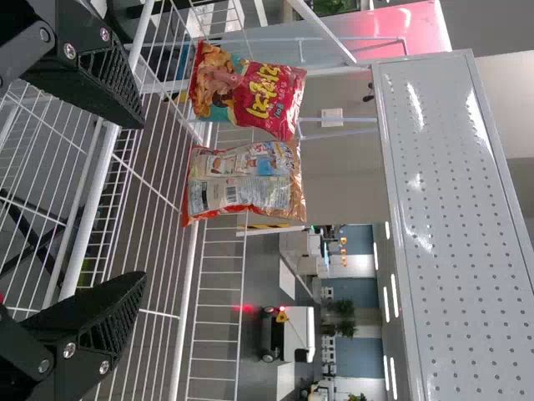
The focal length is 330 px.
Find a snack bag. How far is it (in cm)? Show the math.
Pixel: (234, 89)
Edges: (192, 78), (300, 105)
Apparent size = sqrt((300 - 192)^2 + (105 - 78)^2) = 111 px
Physical size: about 20.9 cm
Depth = focal length * physical size / apparent size = 330 * 20.9 / 111 = 62.1 cm
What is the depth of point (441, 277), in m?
0.482
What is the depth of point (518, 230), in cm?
49.1
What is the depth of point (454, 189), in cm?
53.4
